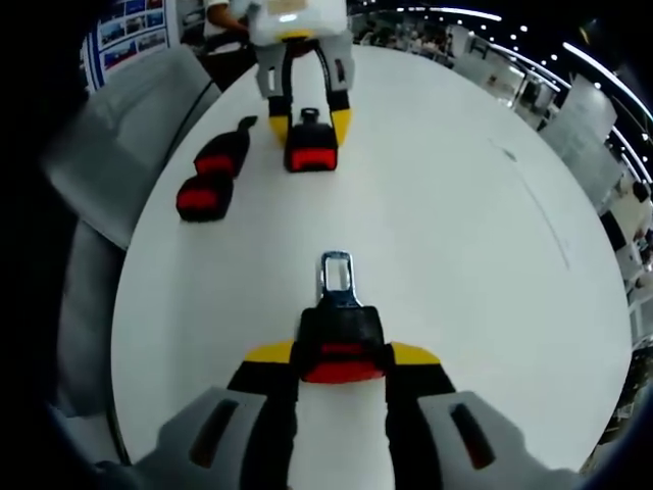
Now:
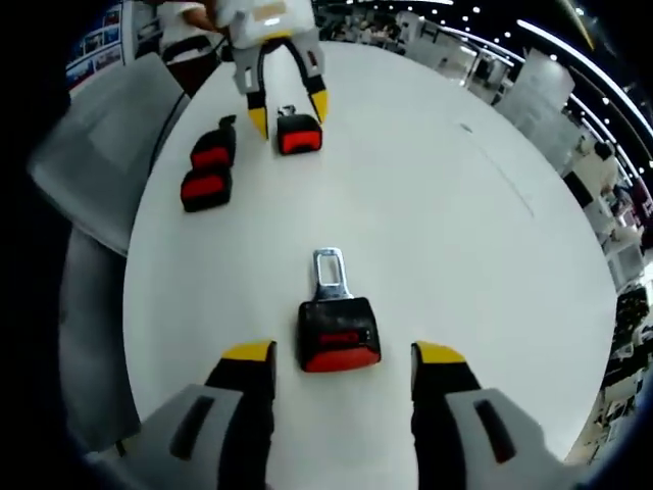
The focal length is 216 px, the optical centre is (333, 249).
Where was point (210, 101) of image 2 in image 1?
[241, 97]
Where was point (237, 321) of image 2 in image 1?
[208, 348]
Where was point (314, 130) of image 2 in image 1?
[331, 148]
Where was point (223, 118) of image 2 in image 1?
[246, 119]
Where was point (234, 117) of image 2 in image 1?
[255, 120]
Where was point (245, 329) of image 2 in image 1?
[214, 358]
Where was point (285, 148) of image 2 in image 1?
[294, 165]
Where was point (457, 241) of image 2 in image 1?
[475, 297]
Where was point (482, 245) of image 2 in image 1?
[503, 304]
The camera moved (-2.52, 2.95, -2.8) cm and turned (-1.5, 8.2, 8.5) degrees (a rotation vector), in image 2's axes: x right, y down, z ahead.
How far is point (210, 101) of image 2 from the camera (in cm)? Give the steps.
Same point in image 1: (241, 97)
Lens distortion: too large to triangulate
Depth ≈ 32.8 cm
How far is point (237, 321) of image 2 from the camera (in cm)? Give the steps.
Same point in image 1: (208, 348)
Lens distortion: too large to triangulate
Depth ≈ 14.2 cm
